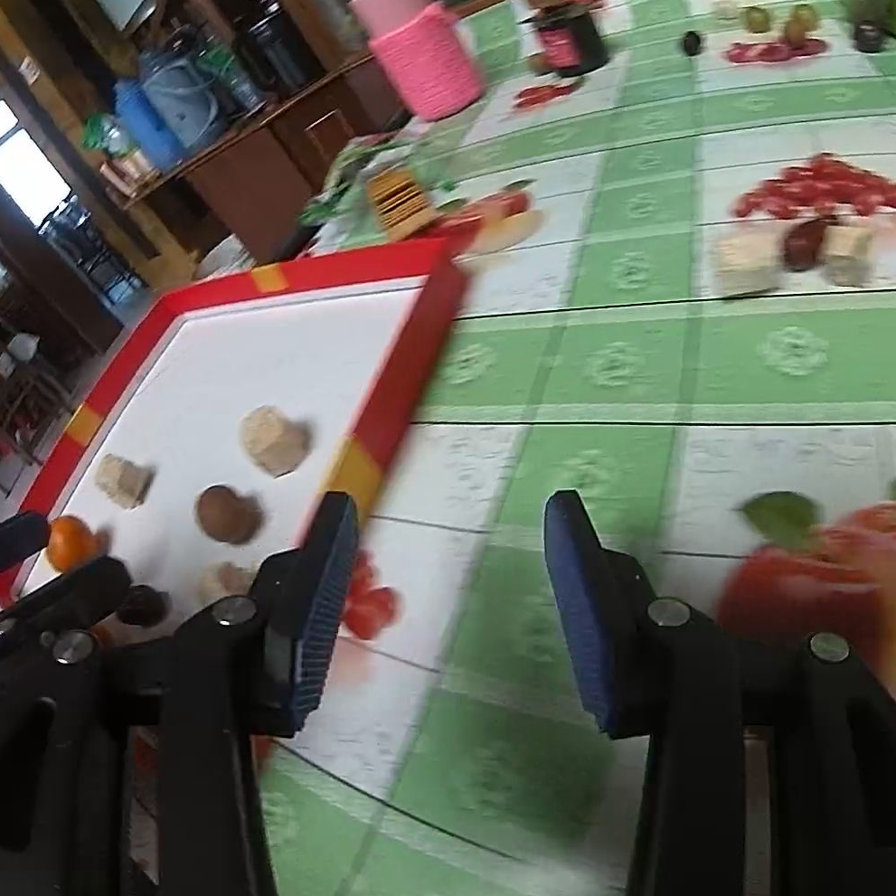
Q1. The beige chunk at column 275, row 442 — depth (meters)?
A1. 0.226 meters

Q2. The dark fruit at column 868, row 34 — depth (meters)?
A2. 0.250 meters

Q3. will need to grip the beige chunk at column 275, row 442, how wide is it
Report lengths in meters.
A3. 0.031 meters

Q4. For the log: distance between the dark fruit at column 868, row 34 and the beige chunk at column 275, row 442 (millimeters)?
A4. 452 millimeters

